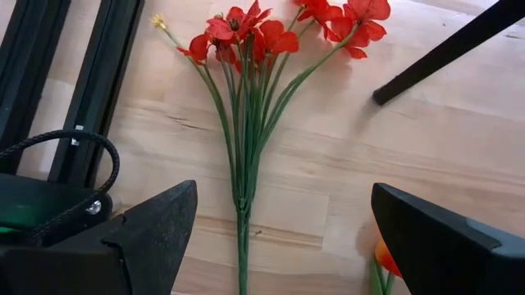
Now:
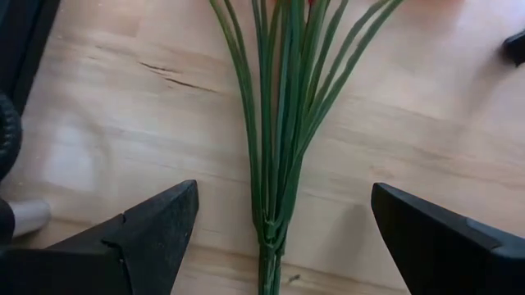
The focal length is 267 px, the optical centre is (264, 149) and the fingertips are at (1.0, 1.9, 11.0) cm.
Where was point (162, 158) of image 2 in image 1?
[179, 169]
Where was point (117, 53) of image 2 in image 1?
[153, 111]
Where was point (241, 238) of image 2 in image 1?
[227, 210]
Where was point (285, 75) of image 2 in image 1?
[245, 117]
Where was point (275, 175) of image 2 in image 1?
[245, 175]
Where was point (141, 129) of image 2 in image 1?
[168, 153]
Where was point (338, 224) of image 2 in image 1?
[283, 201]
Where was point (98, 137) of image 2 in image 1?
[144, 158]
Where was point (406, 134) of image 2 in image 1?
[321, 149]
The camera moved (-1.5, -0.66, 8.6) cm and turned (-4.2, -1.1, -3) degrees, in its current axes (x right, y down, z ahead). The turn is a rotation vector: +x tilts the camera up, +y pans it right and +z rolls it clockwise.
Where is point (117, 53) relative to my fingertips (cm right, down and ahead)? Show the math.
In image 1: (153, 111)
Lens distortion: small
Corrected for the turn = (153, 111) rotated by (4.2, 1.1, 3) degrees = (160, 85)
Parallax in x = 160 − 117 = 43 px
Pixels from centre = 160 − 264 = -104 px
Depth = (focal length × move right − pixels from centre × move ahead) ÷ parallax = (267 × (-1.5) − (-104) × 8.6) ÷ 43 = (-400.5 − (-894.4)) ÷ 43 = 493.9 ÷ 43 = 11.5 cm
Right of the camera = (x − centre x) × depth ÷ focal length = (117 − 264) × 11.5 ÷ 267 = -6.3 cm
Down from the camera = (y − centre y) × depth ÷ focal length = (53 − 149) × 11.5 ÷ 267 = -4.1 cm
Offset = (right, down, depth) − fingertips = (-6.3, -4.1, 11.5) − (1.0, 1.9, 11.0) = (-7.3, -6.0, 0.5) cm
Between the fingers? no
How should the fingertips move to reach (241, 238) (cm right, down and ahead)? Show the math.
In image 1: (227, 210)
Lens distortion: small
Corrected for the turn = (227, 210) rotated by (4.2, 1.1, 3) degrees = (230, 188)
Parallax in y = 188 − 238 = -50 px
Pixels from centre = 188 − 149 = 39 px
Depth = (focal length × move down − pixels from centre × move ahead) ÷ parallax = (267 × (-0.66) − 39 × 8.6) ÷ (-50) = (-176.22 − 335.4) ÷ (-50) = -511.62 ÷ (-50) = 10.2 cm
Right of the camera = (x − centre x) × depth ÷ focal length = (241 − 264) × 10.2 ÷ 267 = -0.9 cm
Down from the camera = (y − centre y) × depth ÷ focal length = (238 − 149) × 10.2 ÷ 267 = 3.4 cm
Offset = (right, down, depth) − fingertips = (-0.9, 3.4, 10.2) − (1.0, 1.9, 11.0) = (-1.9, 1.5, -0.8) cm
Between the fingers? maybe
